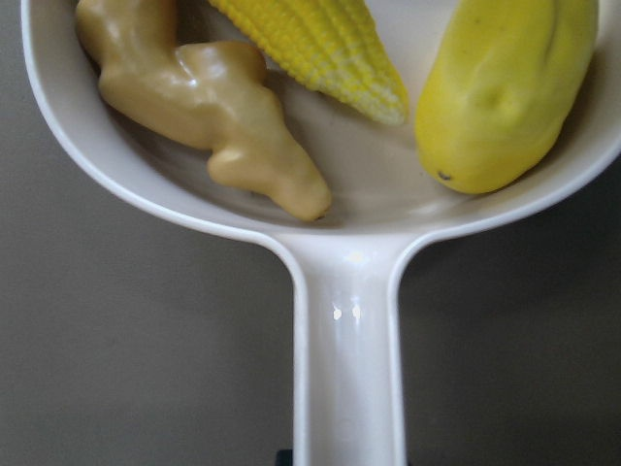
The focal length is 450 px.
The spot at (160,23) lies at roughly 6.7in from the camera.
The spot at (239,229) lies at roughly 5.7in from the camera.
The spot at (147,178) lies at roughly 6.7in from the camera.
